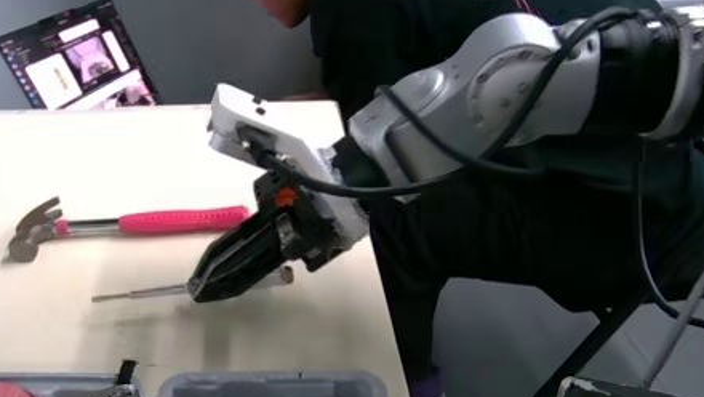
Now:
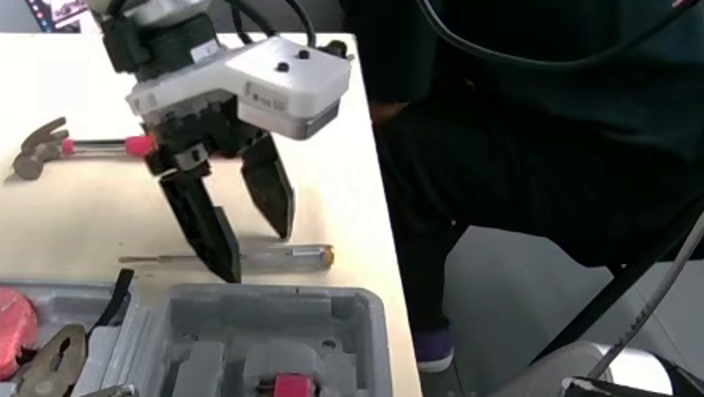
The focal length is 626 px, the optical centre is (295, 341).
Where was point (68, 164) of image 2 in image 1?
[62, 244]
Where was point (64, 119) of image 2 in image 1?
[58, 199]
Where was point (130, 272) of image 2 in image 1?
[132, 363]
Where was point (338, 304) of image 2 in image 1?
[340, 388]
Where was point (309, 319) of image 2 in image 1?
out of view
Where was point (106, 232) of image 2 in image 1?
[105, 317]
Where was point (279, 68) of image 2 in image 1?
moved
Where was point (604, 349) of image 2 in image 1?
out of view
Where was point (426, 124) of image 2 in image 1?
hidden
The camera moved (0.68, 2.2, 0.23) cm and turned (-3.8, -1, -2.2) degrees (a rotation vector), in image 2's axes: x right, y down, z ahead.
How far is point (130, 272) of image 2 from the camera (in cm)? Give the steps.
Match in image 1: (132, 363)
Lens distortion: small
Without the rotation = (132, 363) rotated by (3.8, 1, 2.2) degrees = (144, 315)
Shift in y = 315 - 272 = 43 px
Pixels from centre = 315 - 341 = -26 px
Depth = (focal length * move down - pixels from centre * move ahead) / shift = (626 * 2.2 - (-26) * 0.23) / 43 = (1377.2 - (-5.98)) / 43 = 1383.18 / 43 = 32.2 cm
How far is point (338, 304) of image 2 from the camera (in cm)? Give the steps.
Match in image 1: (340, 388)
Lens distortion: small
Without the rotation = (340, 388) rotated by (3.8, 1, 2.2) degrees = (350, 348)
Shift in y = 348 - 304 = 44 px
Pixels from centre = 348 - 341 = 7 px
Depth = (focal length * move down - pixels from centre * move ahead) / shift = (626 * 2.2 - 7 * 0.23) / 44 = (1377.2 - 1.61) / 44 = 1375.59 / 44 = 31.3 cm
